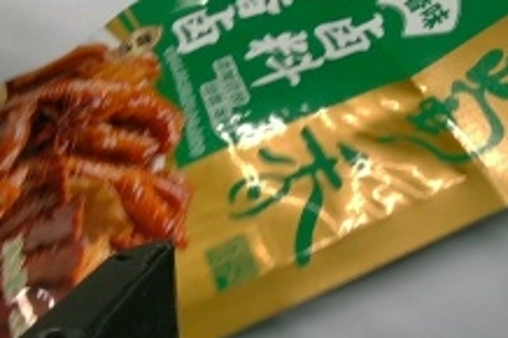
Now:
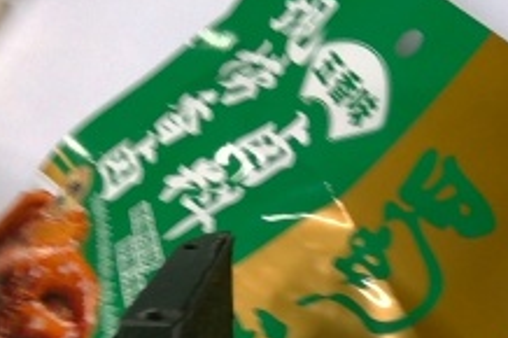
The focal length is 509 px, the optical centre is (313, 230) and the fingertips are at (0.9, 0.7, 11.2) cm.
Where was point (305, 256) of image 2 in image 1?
[382, 109]
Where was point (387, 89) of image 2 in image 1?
[459, 6]
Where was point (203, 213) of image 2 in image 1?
[288, 72]
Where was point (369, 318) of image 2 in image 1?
[438, 152]
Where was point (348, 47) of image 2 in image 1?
out of view
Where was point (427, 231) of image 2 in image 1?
[491, 101]
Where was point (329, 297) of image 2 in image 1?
[403, 138]
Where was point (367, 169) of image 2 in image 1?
[438, 57]
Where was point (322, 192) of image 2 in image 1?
[397, 69]
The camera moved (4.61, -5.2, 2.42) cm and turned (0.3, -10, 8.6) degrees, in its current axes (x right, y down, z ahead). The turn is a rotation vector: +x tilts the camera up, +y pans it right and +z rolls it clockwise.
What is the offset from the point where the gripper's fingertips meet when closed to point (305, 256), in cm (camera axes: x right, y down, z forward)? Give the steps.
Match in image 1: (382, 109)
Lens distortion: small
Corrected for the turn = (382, 109) rotated by (-0.3, 10, -8.6) degrees = (455, 91)
Disparity in y = 91 - 256 = -165 px
Pixels from centre = 91 - 230 = -139 px
Depth = (focal length × move down - pixels from centre × move ahead) / disparity = (509 × (-5.2) - (-139) × 2.42) / (-165) = (-2646.8 - (-336.38)) / (-165) = -2310.42 / (-165) = 14.0 cm
Right of the camera = (x - centre x) × depth / focal length = (305 - 313) × 14.0 / 509 = -0.2 cm
Down from the camera = (y - centre y) × depth / focal length = (256 - 230) × 14.0 / 509 = 0.7 cm
Offset = (right, down, depth) - fingertips = (-0.2, 0.7, 14.0) - (0.9, 0.7, 11.2) = (-1.1, 0.0, 2.8) cm
Between the fingers? no
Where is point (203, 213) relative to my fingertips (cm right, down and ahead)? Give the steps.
Match in image 1: (288, 72)
Lens distortion: small
Corrected for the turn = (288, 72) rotated by (-0.3, 10, -8.6) degrees = (354, 73)
Disparity in x = 354 - 203 = 151 px
Pixels from centre = 354 - 313 = 41 px
Depth = (focal length × move right - pixels from centre × move ahead) / disparity = (509 × 4.61 - 41 × 2.42) / 151 = (2346.49 - 99.22) / 151 = 2247.27 / 151 = 14.9 cm
Right of the camera = (x - centre x) × depth / focal length = (203 - 313) × 14.9 / 509 = -3.2 cm
Down from the camera = (y - centre y) × depth / focal length = (213 - 230) × 14.9 / 509 = -0.5 cm
Offset = (right, down, depth) - fingertips = (-3.2, -0.5, 14.9) - (0.9, 0.7, 11.2) = (-4.1, -1.2, 3.7) cm
Between the fingers? no
